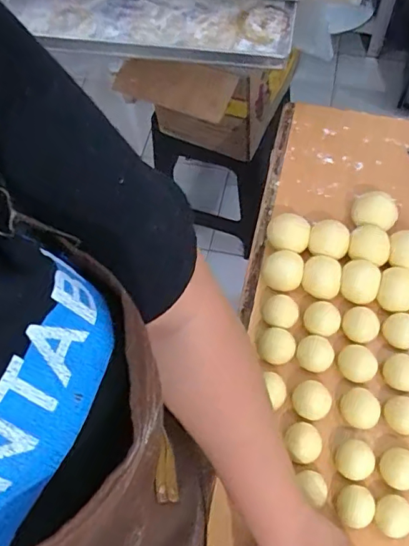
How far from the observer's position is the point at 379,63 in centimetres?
175.3

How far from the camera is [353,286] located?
0.601m

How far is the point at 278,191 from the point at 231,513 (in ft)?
1.372

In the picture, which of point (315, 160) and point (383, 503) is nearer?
point (383, 503)

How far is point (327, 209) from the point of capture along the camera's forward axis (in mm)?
658

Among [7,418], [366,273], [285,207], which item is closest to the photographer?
[7,418]

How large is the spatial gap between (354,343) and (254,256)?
175mm

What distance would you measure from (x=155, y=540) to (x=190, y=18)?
0.644 m

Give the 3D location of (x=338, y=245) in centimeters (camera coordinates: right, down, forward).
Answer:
(17.6, -3.6, 61.5)

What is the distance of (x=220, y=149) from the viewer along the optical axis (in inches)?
40.23

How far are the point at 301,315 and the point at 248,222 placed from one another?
0.704 m

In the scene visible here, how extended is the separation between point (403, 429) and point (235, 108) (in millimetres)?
619

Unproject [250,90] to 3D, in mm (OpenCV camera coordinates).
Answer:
(87, -332, 864)

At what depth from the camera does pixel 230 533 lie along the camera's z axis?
514 mm

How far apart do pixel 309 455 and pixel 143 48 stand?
0.562 m

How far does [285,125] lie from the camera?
0.733m

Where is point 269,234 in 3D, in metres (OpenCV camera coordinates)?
(0.088, -0.051, 0.636)

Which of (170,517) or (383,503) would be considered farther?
(383,503)

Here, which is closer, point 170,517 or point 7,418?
point 7,418

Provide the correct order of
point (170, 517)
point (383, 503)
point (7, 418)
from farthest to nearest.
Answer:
point (383, 503) → point (170, 517) → point (7, 418)

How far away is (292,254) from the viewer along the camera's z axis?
612 mm

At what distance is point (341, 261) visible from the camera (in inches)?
24.03

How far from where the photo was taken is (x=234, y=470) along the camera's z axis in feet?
1.238
